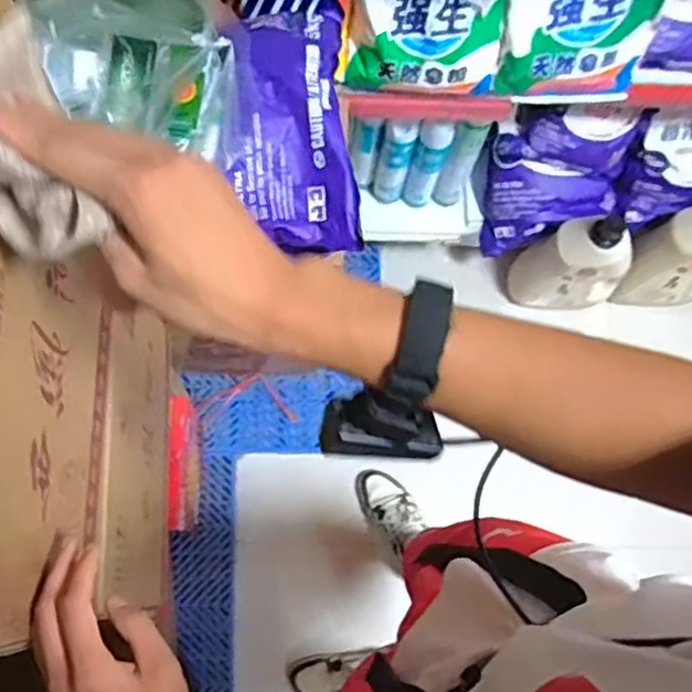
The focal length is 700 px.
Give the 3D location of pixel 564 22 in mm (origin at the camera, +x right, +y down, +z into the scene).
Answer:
(336, -498, 1182)

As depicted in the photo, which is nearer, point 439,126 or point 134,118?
point 134,118

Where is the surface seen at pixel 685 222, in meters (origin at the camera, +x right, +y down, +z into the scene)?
(0.687, -0.244, 1.514)

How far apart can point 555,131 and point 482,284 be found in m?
0.408

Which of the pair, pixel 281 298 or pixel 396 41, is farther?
pixel 396 41

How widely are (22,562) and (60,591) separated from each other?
0.029 meters

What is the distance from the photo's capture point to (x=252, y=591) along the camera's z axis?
1855 mm

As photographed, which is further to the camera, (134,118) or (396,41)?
(396,41)

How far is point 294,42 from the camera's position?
919 mm

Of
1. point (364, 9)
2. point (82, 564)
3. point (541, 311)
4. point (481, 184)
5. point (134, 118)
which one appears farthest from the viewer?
point (541, 311)

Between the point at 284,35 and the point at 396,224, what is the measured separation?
2.721ft

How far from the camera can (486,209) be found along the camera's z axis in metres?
1.628

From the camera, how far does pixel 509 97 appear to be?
4.163ft

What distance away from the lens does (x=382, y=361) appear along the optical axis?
0.364 m

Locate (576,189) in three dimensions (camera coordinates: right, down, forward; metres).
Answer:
(0.483, -0.324, 1.567)

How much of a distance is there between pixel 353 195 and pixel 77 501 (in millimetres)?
530

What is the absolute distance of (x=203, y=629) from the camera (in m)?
1.398

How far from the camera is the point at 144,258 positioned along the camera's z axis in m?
0.347

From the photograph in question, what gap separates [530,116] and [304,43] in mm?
731

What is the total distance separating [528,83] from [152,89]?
0.686 m

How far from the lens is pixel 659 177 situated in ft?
5.210

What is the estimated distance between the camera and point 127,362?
2.296 feet

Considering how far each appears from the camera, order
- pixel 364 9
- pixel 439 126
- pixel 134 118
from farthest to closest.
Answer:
pixel 439 126 > pixel 364 9 > pixel 134 118
